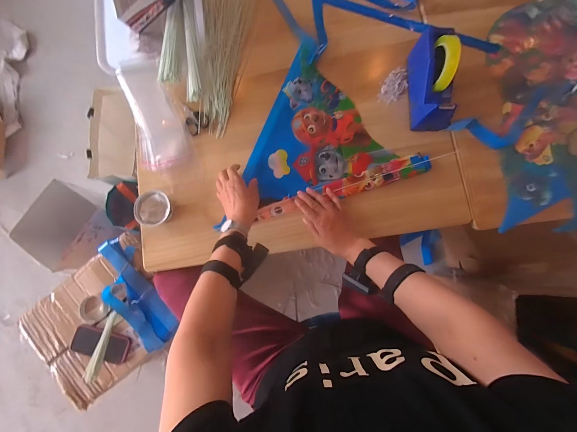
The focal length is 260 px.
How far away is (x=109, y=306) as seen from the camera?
2.633 ft

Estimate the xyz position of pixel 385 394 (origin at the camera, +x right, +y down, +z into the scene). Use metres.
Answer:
(0.097, 0.179, 0.257)

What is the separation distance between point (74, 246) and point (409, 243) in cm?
132.1

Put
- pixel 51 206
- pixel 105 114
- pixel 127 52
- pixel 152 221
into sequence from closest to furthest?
1. pixel 152 221
2. pixel 127 52
3. pixel 51 206
4. pixel 105 114

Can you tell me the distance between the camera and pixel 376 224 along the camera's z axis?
1.995 ft

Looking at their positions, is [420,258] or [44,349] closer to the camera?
[44,349]

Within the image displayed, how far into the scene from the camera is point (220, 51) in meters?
0.68

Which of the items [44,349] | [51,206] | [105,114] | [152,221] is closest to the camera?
[152,221]

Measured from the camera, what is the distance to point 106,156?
1.01m

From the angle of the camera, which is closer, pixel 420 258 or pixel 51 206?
pixel 51 206

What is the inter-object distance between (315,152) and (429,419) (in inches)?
21.21

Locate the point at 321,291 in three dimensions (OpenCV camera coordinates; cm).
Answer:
(14.2, 33.0, 112.6)

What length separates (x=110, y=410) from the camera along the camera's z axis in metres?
1.13

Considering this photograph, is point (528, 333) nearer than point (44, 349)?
Yes

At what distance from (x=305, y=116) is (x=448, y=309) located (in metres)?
0.52

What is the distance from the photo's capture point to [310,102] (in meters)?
0.67

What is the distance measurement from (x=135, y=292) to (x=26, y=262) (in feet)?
2.87

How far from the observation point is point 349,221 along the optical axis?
593 mm

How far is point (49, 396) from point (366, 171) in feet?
5.17

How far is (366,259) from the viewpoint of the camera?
1.673ft

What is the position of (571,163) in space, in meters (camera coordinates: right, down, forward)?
(0.694, -0.129, 0.634)

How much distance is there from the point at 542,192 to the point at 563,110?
255 millimetres

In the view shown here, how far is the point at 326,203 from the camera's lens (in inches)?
23.61
